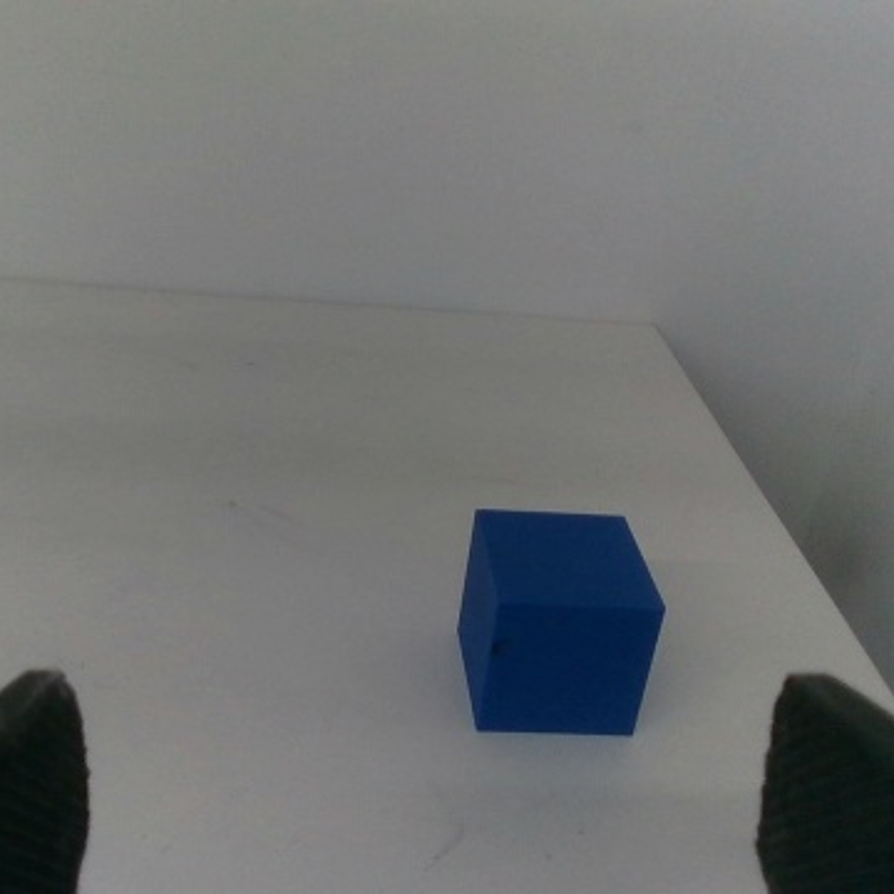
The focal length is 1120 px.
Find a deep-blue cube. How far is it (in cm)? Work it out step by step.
Pixel: (562, 609)
Edge pixels: (556, 731), (567, 515)
Size in the image = sqrt((567 - 556)**2 + (731 - 515)**2) = 216 px
Actual size ~ 6.7 cm
Distance = focal length * actual size / size in the image = 1120 * 6.7 / 216 = 34.7 cm
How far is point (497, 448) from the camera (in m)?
0.507
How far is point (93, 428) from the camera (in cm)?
49.3
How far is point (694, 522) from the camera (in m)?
0.466
